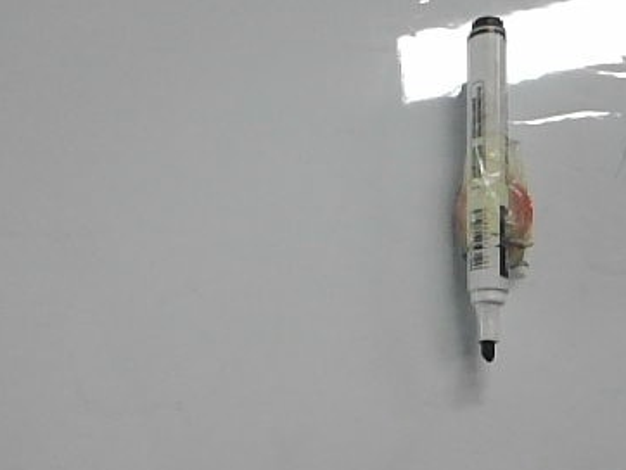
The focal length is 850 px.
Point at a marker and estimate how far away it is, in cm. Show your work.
Location: (486, 184)
Edges: (478, 20), (496, 343)
Apparent size = √((496 − 478)² + (343 − 20)²) = 324 px
Physical size ≈ 12.8 cm
Distance = focal length × physical size ÷ apparent size = 850 × 12.8 ÷ 324 = 33.6 cm
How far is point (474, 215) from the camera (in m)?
0.319
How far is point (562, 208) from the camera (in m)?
0.342
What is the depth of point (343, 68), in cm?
36.8
